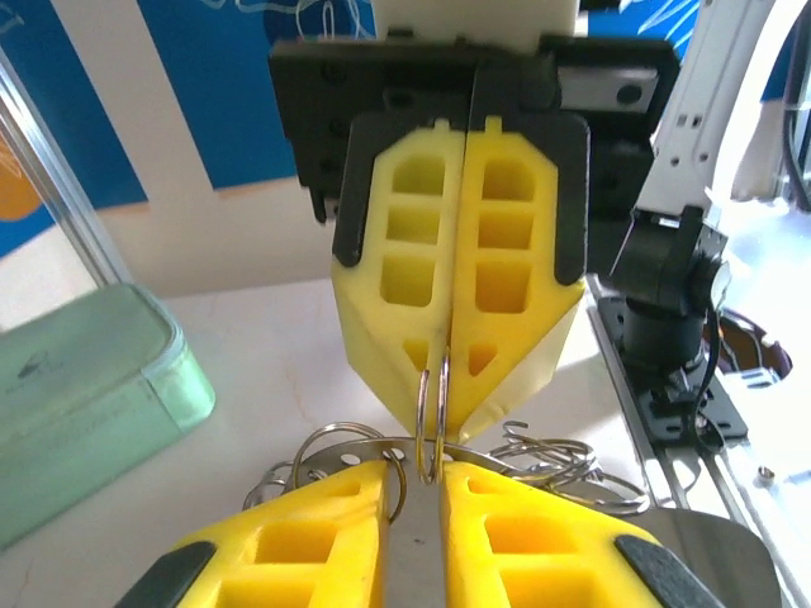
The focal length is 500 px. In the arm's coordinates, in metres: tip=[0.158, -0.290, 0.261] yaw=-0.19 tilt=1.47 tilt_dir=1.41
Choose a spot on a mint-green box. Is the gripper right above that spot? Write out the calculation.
Mint-green box: pixel (105, 385)
Going straight down, the gripper lands at: (414, 488)
Offset right in the image ≈ -0.310 m
Offset up in the image ≈ 0.270 m
Image right, in the arm's axes = (cos(yaw), sin(yaw)) = (cos(-0.19), sin(-0.19)) = (0.982, -0.189)
Image up, in the arm's axes = (-sin(yaw), cos(yaw)) = (0.189, 0.982)
Move = offset right × image right + offset up × image up = -0.310 × (0.982, -0.189) + 0.270 × (0.189, 0.982) = (-0.253, 0.324) m
New position = tip + move = (0.158, -0.290) + (-0.253, 0.324) = (-0.095, 0.034) m
Length of the move = √((-0.253)² + 0.324²) = 0.411 m
Lined up (within 0.02 m)? 0.411 ≥ 0.02, so no
